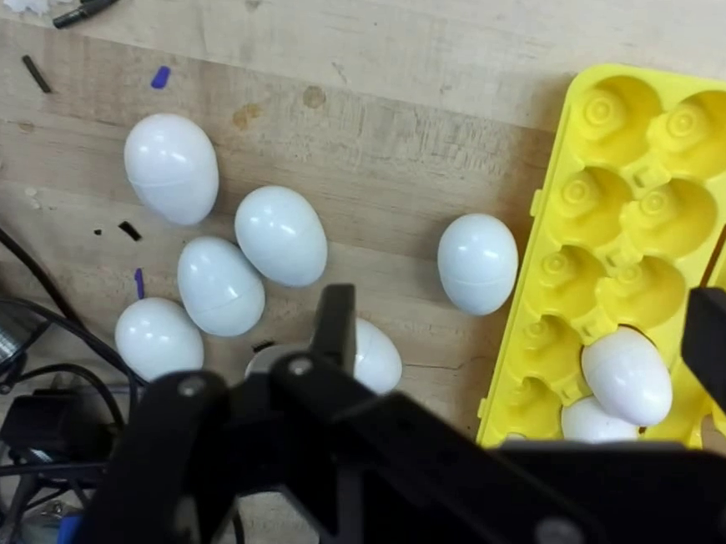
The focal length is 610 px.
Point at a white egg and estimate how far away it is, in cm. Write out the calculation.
Pixel: (220, 286)
Edge pixels: (186, 246), (249, 329)
Apparent size = sqrt((249 - 186)^2 + (329 - 246)^2) = 104 px
Real size ≈ 6.0 cm
Distance = focal length * real size / apparent size = 610 * 6.0 / 104 = 35.2 cm
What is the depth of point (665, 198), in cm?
35.2
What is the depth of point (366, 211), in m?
0.363
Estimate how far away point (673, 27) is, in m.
0.314
